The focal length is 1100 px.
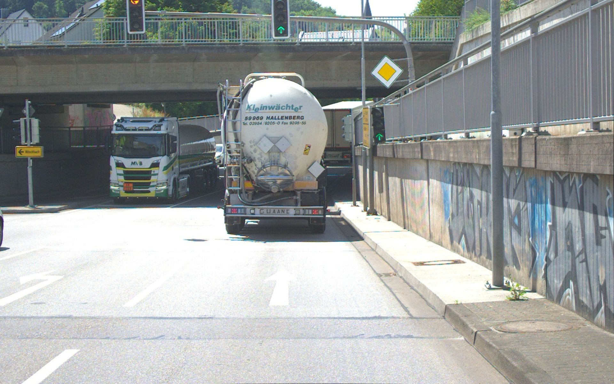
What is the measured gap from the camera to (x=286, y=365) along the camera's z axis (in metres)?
9.01

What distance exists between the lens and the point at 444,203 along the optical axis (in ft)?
68.1

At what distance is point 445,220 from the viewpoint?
20.5 m

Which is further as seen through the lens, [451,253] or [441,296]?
[451,253]

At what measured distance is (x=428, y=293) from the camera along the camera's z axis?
13777mm

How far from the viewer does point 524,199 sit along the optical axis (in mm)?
13027

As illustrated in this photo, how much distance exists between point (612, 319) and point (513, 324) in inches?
39.1

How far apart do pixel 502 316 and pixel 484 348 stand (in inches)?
46.6

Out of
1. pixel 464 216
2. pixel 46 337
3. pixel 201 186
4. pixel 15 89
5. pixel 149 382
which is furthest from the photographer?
pixel 201 186

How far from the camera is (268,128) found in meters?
24.8

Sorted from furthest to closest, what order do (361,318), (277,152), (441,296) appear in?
(277,152) → (441,296) → (361,318)

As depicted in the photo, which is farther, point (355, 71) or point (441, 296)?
point (355, 71)

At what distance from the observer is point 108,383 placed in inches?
318

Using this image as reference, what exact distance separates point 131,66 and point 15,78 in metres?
4.92

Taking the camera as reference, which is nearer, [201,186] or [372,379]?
[372,379]

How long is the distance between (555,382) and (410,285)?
25.7ft

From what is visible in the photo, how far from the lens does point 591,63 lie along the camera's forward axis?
10.2m

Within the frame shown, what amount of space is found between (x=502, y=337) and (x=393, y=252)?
33.7 ft

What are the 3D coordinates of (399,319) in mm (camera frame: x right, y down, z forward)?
(1009, 1385, 11674)

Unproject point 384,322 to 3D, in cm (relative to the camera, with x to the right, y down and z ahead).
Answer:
(84, 141, 1155)

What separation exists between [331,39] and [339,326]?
129 feet

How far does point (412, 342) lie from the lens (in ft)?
32.7

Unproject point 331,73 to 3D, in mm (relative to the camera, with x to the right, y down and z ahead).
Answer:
(1197, -5082, 48971)
